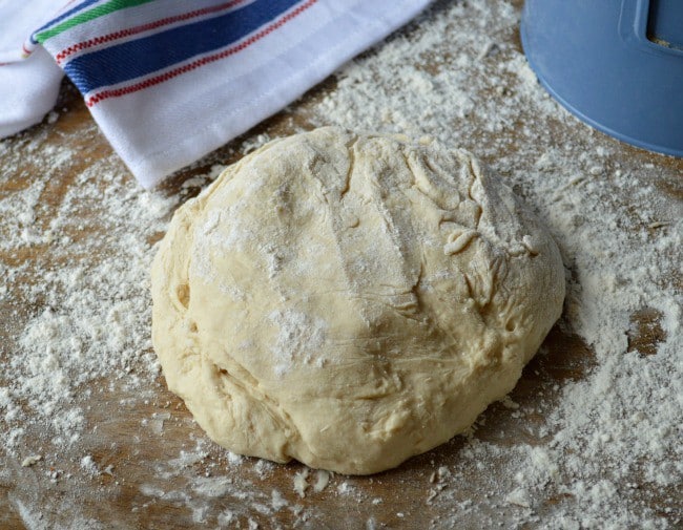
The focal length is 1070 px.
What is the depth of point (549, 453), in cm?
52.1
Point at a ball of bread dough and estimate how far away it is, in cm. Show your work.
Position in the image: (351, 300)
Opposite edges: (152, 335), (559, 262)
Apparent size = sqrt((559 - 152)**2 + (335 - 262)**2) = 413 px
Real size ~ 20.0 cm
Depth = focal length * real size / apparent size = 1070 * 20.0 / 413 = 51.8 cm
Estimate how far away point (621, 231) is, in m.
0.590
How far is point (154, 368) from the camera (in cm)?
55.8
